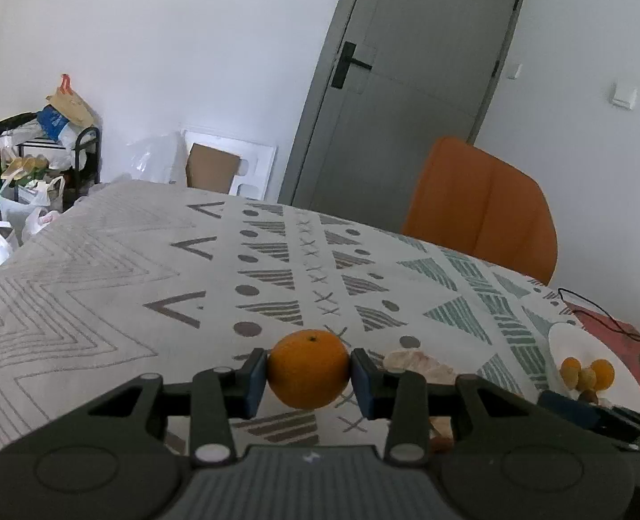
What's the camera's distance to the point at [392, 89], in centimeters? About 142.5 cm.
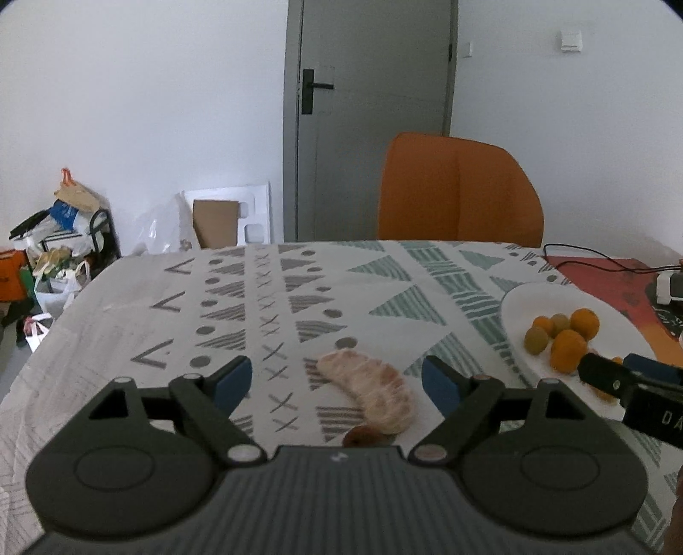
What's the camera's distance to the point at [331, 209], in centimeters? About 168.3 cm.
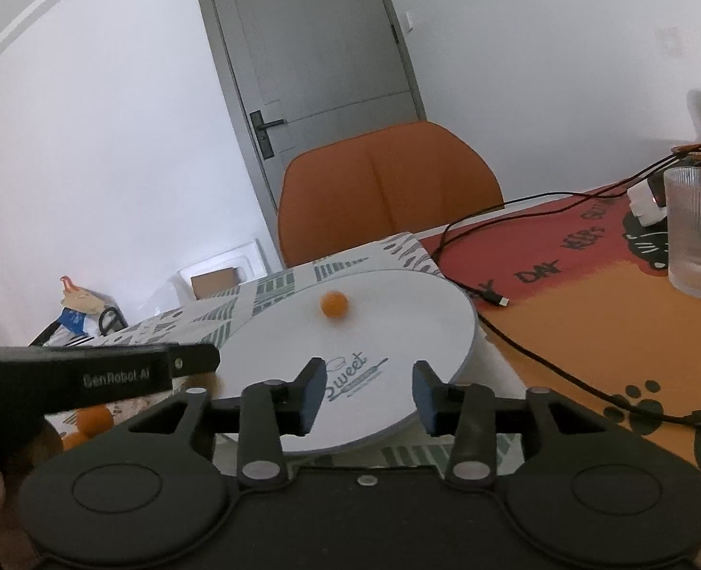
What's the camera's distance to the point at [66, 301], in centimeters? About 155.5 cm.
